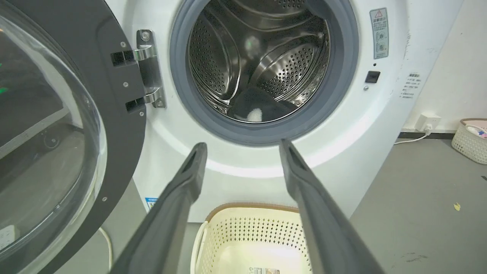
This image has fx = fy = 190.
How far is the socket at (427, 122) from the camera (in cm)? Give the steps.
Real span ~ 10.4 cm
Edge pixels: (423, 132), (432, 113)
Span in the image = sqrt((432 - 423)**2 + (132 - 113)**2) = 21 px
Depth = focal length * real span / span in the image = 190 * 10.4 / 21 = 94.1 cm
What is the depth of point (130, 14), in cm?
28.9
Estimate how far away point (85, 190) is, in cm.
22.3
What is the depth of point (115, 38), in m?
0.252
